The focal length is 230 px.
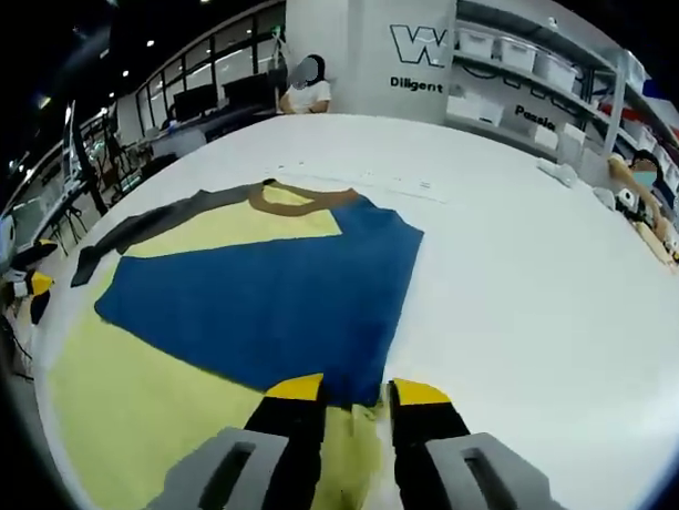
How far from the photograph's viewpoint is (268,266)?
184 mm

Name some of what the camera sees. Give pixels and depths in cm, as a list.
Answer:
- garment (187,356): 12.6 cm

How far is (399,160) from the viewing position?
37.5 centimetres

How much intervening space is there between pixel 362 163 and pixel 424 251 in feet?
0.726

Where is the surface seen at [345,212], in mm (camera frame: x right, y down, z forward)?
(5, -43, 235)

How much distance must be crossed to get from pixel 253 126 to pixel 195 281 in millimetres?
794

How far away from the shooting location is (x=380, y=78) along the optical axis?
1.879 m

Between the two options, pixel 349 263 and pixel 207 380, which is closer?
pixel 207 380

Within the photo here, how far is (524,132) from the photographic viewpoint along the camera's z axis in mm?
1557

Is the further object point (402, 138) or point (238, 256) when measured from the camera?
point (402, 138)

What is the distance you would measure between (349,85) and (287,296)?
2.523 m

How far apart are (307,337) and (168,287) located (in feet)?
0.472

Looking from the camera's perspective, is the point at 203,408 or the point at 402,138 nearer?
the point at 203,408

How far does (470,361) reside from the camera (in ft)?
0.393

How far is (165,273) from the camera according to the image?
185 mm

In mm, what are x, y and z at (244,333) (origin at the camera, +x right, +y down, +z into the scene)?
(-64, 51, 140)

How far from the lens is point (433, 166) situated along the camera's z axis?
1.169 feet

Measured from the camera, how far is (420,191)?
284 millimetres
